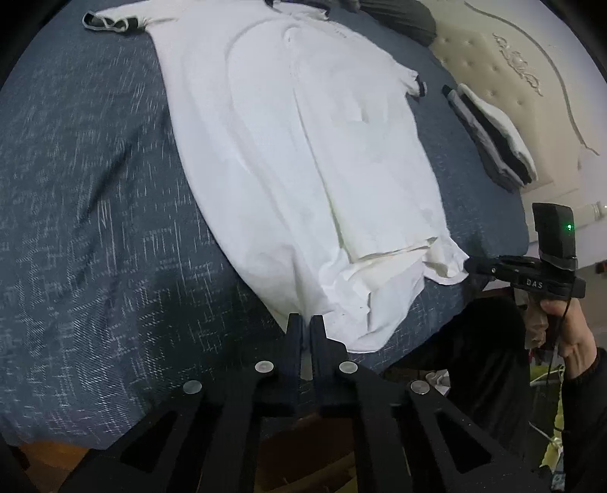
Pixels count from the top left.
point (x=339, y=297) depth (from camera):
6.3 in
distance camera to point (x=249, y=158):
6.3 in
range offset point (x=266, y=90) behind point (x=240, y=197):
1.5 in
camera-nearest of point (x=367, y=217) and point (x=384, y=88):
Point (x=367, y=217)
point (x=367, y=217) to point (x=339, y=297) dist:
2.9 in
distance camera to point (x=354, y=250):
6.9 in
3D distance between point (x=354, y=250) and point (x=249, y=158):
4.2 in
